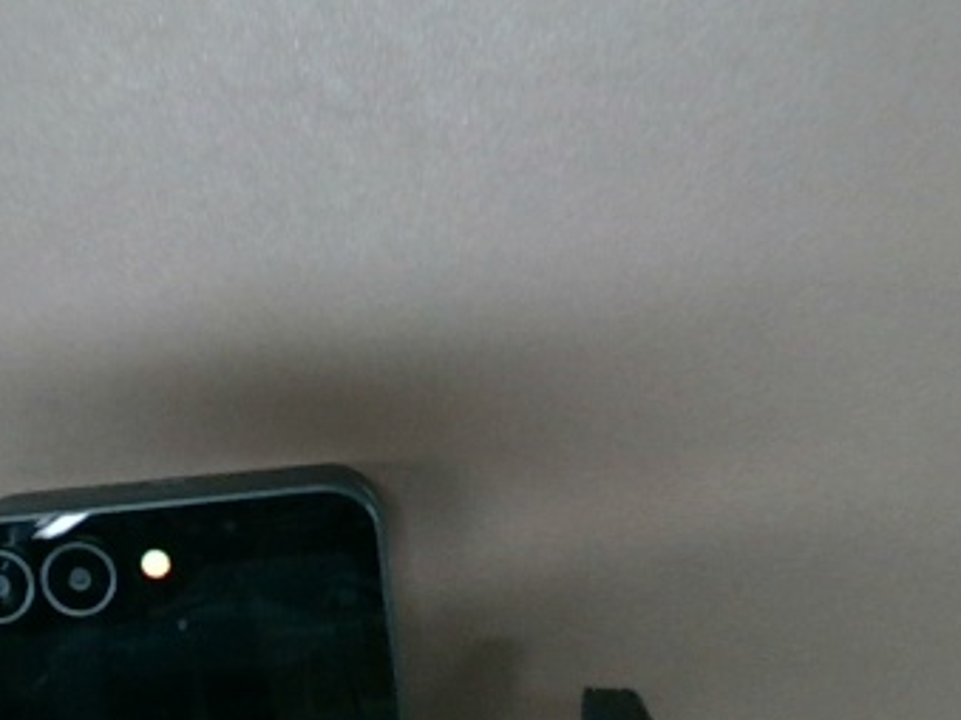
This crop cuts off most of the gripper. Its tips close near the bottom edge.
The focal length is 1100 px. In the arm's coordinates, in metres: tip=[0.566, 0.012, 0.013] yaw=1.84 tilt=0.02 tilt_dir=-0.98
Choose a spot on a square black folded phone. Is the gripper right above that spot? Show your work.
Square black folded phone: pixel (185, 718)
Where the gripper would land: (263, 693)
Gap right in the picture ≈ -0.012 m
Gap up in the picture ≈ -0.004 m
Picture right, in the arm's axes = (cos(yaw), sin(yaw)) = (cos(1.84), sin(1.84)) = (-0.266, 0.964)
Picture up, in the arm's axes = (-sin(yaw), cos(yaw)) = (-0.964, -0.266)
Move = gap right · picture right + gap up · picture up = -0.012 · (-0.266, 0.964) + (-0.004) · (-0.964, -0.266) = (0.007, -0.011) m
Goal = tip + move = (0.566, 0.012) + (0.007, -0.011) = (0.573, 0.001) m
Length of the move = √(0.007² + (-0.011)²) = 0.013 m
Lined up (within 0.02 m)? 0.013 < 0.02, so yes
